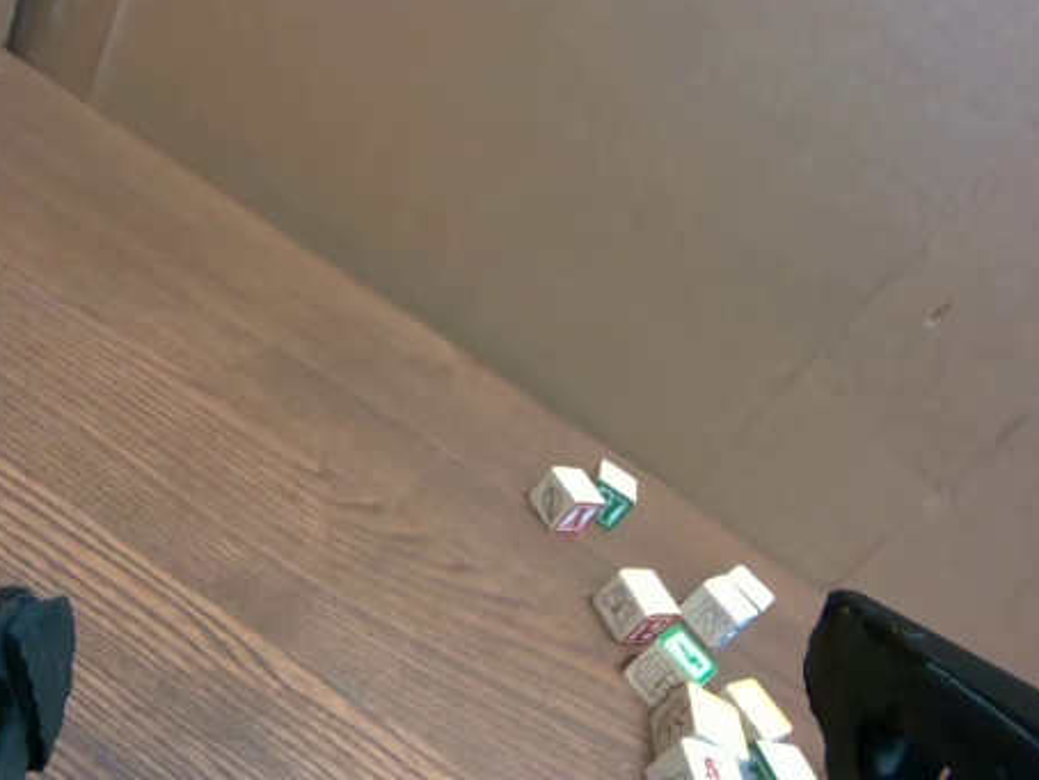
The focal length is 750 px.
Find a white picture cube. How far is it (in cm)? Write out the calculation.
Pixel: (692, 714)
Opposite edges: (650, 716), (739, 726)
Size in pixels = √((739 - 650)² + (726 - 716)²) = 90 px
Real size ≈ 4.1 cm
Distance = focal length · real size / size in pixels = 750 · 4.1 / 90 = 34.2 cm
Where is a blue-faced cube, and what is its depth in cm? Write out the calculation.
Pixel: (616, 481)
Opposite edges: (616, 467), (616, 524)
Size in pixels = 524 - 467 = 57 px
Real size ≈ 3.9 cm
Distance = focal length · real size / size in pixels = 750 · 3.9 / 57 = 51.3 cm
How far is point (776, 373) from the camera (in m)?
0.58
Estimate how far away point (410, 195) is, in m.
0.63
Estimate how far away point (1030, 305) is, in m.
0.51
